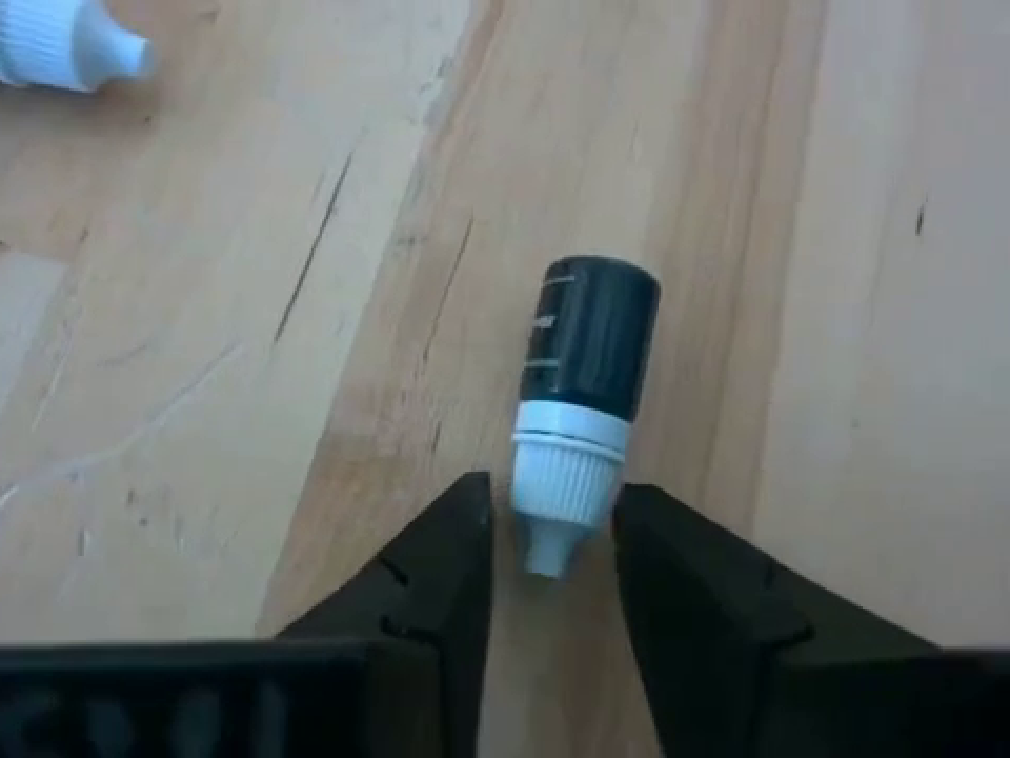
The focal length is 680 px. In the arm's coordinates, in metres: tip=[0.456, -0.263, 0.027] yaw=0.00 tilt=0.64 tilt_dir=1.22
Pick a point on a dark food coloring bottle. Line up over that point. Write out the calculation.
Dark food coloring bottle: pixel (586, 335)
Where the gripper would land: (558, 504)
Error right in the picture: about -0.001 m
Error up in the picture: about 0.023 m
Picture right, in the arm's axes = (cos(yaw), sin(yaw)) = (cos(0.00), sin(0.00)) = (1.000, 0.000)
Picture up, in the arm's axes = (-sin(yaw), cos(yaw)) = (0.000, 1.000)
Move = error right * picture right + error up * picture up = -0.001 * (1.000, 0.000) + 0.023 * (0.000, 1.000) = (-0.001, 0.023) m
New position = tip + move = (0.456, -0.263) + (-0.001, 0.023) = (0.455, -0.240) m
Distance to move = sqrt((-0.001)^2 + 0.023^2) = 0.023 m
Lined up before moving (within 0.02 m)? 0.023 >= 0.02, so no
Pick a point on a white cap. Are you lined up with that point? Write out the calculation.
White cap: pixel (567, 455)
Where the gripper would land: (558, 504)
Error right in the picture: about -0.003 m
Error up in the picture: about 0.006 m
Picture right, in the arm's axes = (cos(yaw), sin(yaw)) = (cos(0.00), sin(0.00)) = (1.000, 0.000)
Picture up, in the arm's axes = (-sin(yaw), cos(yaw)) = (0.000, 1.000)
Move = error right * picture right + error up * picture up = -0.003 * (1.000, 0.000) + 0.006 * (0.000, 1.000) = (-0.003, 0.006) m
New position = tip + move = (0.456, -0.263) + (-0.003, 0.006) = (0.453, -0.257) m
Distance to move = sqrt((-0.003)^2 + 0.006^2) = 0.007 m
Lined up (within 0.02 m)? 0.007 < 0.02, so yes
